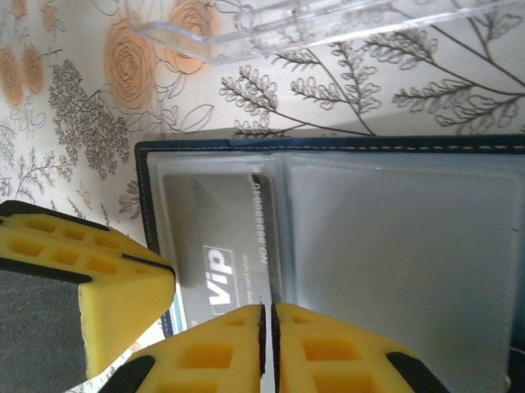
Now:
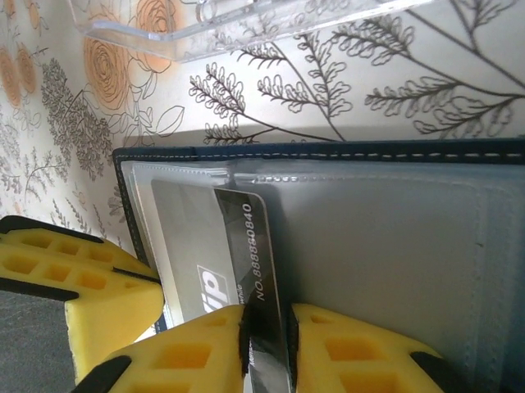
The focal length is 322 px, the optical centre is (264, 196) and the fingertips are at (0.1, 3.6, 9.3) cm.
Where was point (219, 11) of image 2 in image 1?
[257, 21]
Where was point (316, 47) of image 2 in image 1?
[349, 54]
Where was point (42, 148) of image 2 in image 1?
[43, 148]
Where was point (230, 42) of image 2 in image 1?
[266, 48]
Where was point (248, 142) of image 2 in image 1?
[279, 136]
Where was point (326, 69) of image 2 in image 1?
[357, 72]
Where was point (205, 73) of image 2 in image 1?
[238, 74]
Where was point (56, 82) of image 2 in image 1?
[68, 82]
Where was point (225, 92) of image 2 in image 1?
[257, 92]
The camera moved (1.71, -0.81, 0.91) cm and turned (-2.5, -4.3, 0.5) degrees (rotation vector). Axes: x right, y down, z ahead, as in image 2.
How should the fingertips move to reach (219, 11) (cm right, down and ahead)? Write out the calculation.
Same point in image 1: (257, 21)
Lens distortion: small
With the camera's turn undone = (257, 21) rotated by (2.5, 4.3, -0.5) degrees = (280, 2)
Shift in x = 280 − 219 = 61 px
Pixels from centre = 280 − 264 = 16 px
Depth = (focal length × move right − pixels from centre × move ahead) / shift = (322 × 1.71 − 16 × 0.91) / 61 = (550.62 − 14.56) / 61 = 536.06 / 61 = 8.8 cm
Right of the camera = (x − centre x) × depth / focal length = (219 − 264) × 8.8 / 322 = -1.2 cm
Down from the camera = (y − centre y) × depth / focal length = (11 − 196) × 8.8 / 322 = -5.1 cm
From the fingertips = (right, down, depth) − fingertips = (-1.2, -5.1, 8.8) − (0.1, 3.6, 9.3) = (-1.3, -8.7, -0.5) cm
Would closing now pinch that exact spot? no
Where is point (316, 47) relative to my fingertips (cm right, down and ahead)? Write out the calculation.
Same point in image 1: (349, 54)
Lens distortion: small
With the camera's turn undone = (349, 54) rotated by (2.5, 4.3, -0.5) degrees = (376, 32)
Shift in x = 376 − 316 = 60 px
Pixels from centre = 376 − 264 = 112 px
Depth = (focal length × move right − pixels from centre × move ahead) / shift = (322 × 1.71 − 112 × 0.91) / 60 = (550.62 − 101.92) / 60 = 448.7 / 60 = 7.5 cm
Right of the camera = (x − centre x) × depth / focal length = (316 − 264) × 7.5 / 322 = 1.2 cm
Down from the camera = (y − centre y) × depth / focal length = (47 − 196) × 7.5 / 322 = -3.5 cm
From the fingertips = (right, down, depth) − fingertips = (1.2, -3.5, 7.5) − (0.1, 3.6, 9.3) = (1.1, -7.1, -1.8) cm
Would closing now pinch that exact spot? no
